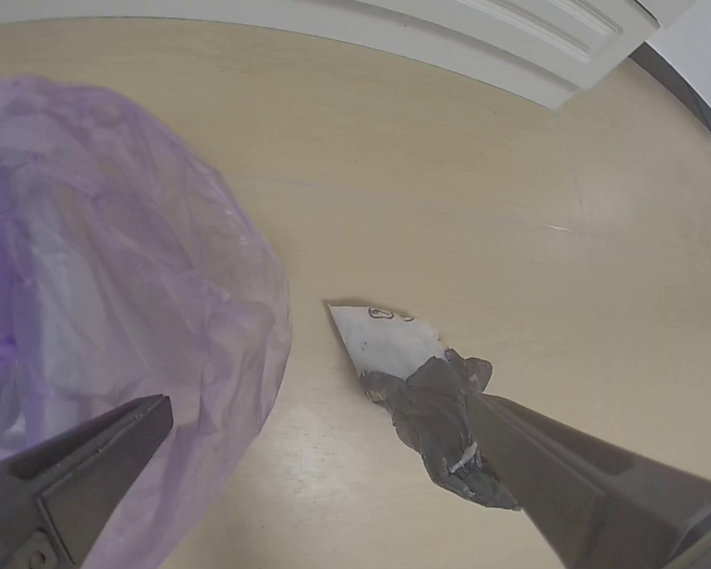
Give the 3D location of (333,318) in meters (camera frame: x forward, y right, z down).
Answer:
(0.335, -0.021, 0.035)

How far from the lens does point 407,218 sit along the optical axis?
38.4 cm

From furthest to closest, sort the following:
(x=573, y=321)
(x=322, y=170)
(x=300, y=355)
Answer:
(x=573, y=321) → (x=322, y=170) → (x=300, y=355)

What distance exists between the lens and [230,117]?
0.34 metres

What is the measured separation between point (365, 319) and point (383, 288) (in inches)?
2.71

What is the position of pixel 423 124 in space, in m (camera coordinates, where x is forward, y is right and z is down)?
(0.423, 0.101, -0.222)

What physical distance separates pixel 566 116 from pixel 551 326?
44.3cm

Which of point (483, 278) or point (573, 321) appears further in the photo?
point (573, 321)

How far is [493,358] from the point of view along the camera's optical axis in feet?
1.27

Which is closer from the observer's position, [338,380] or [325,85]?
[338,380]

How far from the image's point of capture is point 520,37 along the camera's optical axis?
372 mm

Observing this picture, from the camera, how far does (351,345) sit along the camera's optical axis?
0.30 metres

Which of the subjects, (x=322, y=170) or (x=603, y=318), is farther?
(x=603, y=318)

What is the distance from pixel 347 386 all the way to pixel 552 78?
1.914ft

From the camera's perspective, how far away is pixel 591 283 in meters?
0.48

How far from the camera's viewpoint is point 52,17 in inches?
10.27

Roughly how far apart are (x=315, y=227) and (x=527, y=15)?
1.380 feet

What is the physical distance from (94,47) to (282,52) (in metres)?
0.28

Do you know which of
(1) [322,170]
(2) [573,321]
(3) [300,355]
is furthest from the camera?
(2) [573,321]

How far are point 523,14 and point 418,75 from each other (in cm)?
18.1

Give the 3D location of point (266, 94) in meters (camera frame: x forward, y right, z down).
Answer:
(0.357, -0.110, -0.241)

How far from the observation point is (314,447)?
1.003 ft

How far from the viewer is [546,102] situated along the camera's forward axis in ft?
1.69
